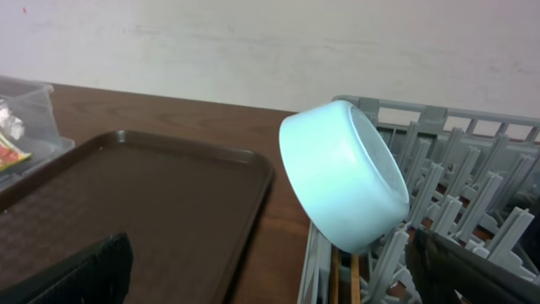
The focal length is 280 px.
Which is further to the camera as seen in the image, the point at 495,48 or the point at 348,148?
the point at 495,48

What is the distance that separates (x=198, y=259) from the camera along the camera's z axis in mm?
283

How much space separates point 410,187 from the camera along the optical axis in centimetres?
36.8

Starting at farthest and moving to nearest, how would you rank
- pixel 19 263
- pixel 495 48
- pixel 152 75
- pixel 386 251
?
pixel 152 75 > pixel 495 48 > pixel 19 263 > pixel 386 251

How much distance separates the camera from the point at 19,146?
0.37 metres

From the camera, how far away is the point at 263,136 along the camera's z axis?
51.2cm

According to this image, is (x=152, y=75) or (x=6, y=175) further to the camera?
(x=152, y=75)

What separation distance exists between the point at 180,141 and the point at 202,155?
0.05m

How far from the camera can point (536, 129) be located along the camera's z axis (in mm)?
394

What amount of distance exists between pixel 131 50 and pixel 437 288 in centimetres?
68.6

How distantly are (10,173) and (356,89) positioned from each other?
574mm

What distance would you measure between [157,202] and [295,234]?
174 mm

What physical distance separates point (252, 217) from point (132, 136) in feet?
0.90

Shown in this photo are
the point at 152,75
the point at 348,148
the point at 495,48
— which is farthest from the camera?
the point at 152,75

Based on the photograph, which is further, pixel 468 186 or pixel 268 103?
pixel 268 103

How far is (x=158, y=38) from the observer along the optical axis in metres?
0.58

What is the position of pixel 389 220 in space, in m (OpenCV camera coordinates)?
(0.070, 0.041, 0.168)

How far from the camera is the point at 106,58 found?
628 mm

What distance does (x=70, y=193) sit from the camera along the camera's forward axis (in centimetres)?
35.3

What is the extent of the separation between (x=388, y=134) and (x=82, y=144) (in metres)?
0.47

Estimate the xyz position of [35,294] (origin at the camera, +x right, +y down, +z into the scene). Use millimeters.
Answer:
(-50, 30, 59)

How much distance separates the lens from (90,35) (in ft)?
1.99

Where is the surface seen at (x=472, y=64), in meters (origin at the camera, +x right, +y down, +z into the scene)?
(0.365, -0.159, 0.513)
